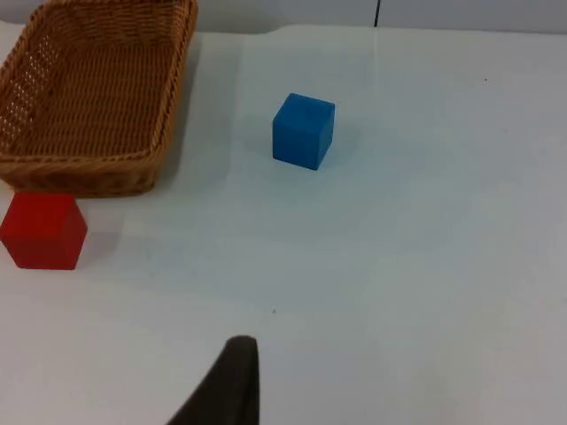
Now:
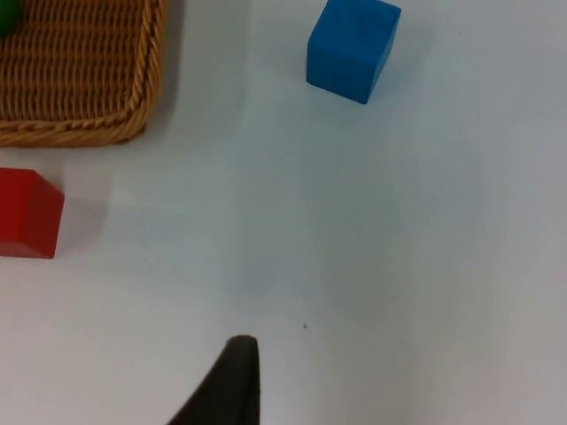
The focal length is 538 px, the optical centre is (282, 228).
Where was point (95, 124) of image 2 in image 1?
[124, 158]
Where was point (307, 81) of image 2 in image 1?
[274, 156]
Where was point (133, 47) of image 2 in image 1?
[147, 137]
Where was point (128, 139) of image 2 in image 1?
[142, 191]
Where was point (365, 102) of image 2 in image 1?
[316, 169]
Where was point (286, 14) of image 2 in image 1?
[258, 122]
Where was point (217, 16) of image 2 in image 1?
[208, 123]
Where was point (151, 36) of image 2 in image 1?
[165, 114]
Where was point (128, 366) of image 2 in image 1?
[131, 343]
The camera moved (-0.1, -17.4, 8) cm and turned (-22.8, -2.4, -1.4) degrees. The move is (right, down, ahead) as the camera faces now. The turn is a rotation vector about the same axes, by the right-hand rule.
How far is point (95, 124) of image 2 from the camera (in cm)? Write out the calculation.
In image 1: (124, 158)
Lens distortion: small
Without the rotation = (124, 158) rotated by (22.8, 2.4, 1.4) degrees = (132, -87)
Shift in y = -87 - 124 = -211 px
Pixels from centre = -87 - 228 = -315 px
Depth = (focal length * move down - pixels from centre * move ahead) / shift = (538 * (-17.4) - (-315) * 8) / (-211) = (-9361.2 - (-2520)) / (-211) = -6841.2 / (-211) = 32.4 cm
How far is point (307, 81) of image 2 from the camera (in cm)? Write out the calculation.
In image 1: (274, 156)
Lens distortion: small
Without the rotation = (274, 156) rotated by (22.8, 2.4, 1.4) degrees = (302, -88)
Shift in y = -88 - 81 = -169 px
Pixels from centre = -88 - 228 = -316 px
Depth = (focal length * move down - pixels from centre * move ahead) / shift = (538 * (-17.4) - (-316) * 8) / (-169) = (-9361.2 - (-2528)) / (-169) = -6833.2 / (-169) = 40.4 cm
